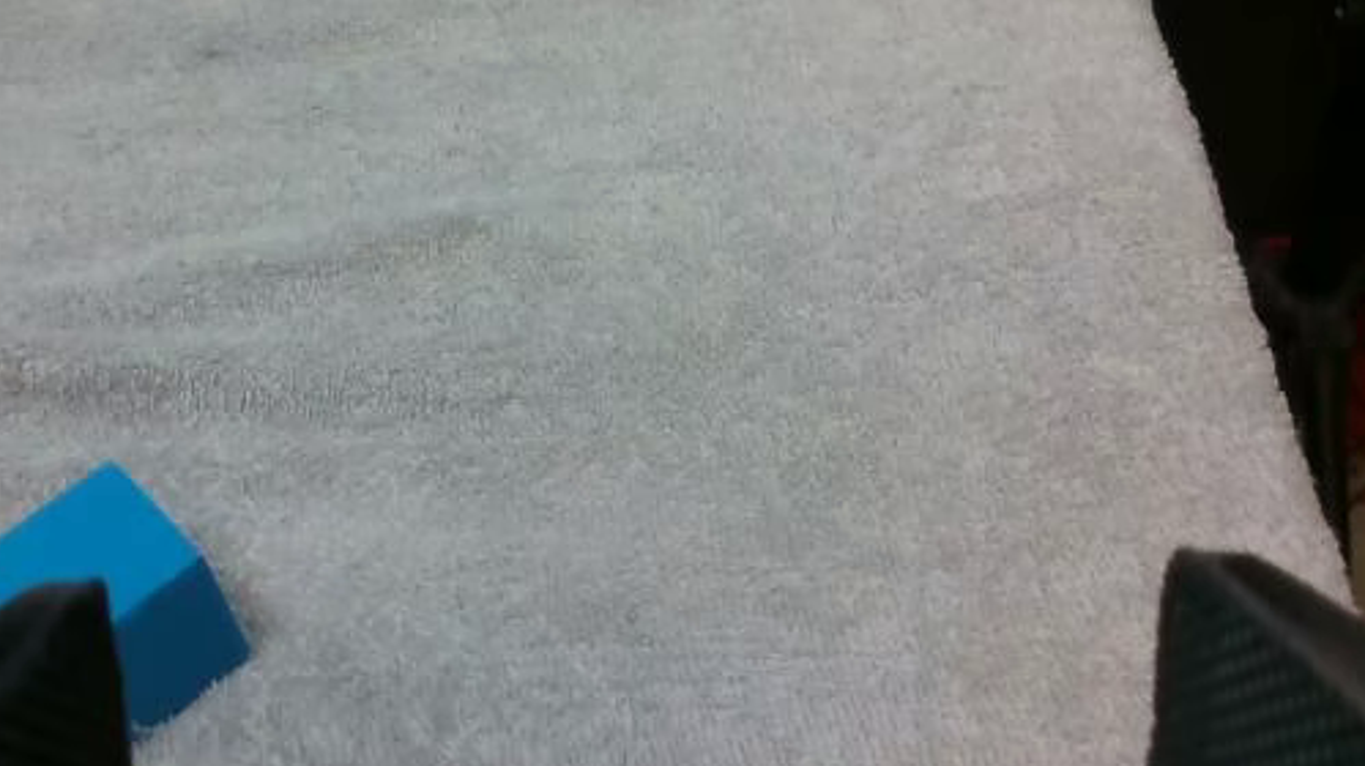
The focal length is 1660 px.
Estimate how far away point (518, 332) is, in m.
0.429
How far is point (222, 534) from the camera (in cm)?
39.3
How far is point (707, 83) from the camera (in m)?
0.489
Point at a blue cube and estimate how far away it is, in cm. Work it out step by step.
Location: (102, 529)
Endpoints: (40, 510), (189, 702)
Apparent span = √((189 - 40)² + (702 - 510)²) = 243 px
True span ≈ 5.2 cm
Depth = focal length × true span / apparent span = 1660 × 5.2 / 243 = 35.5 cm
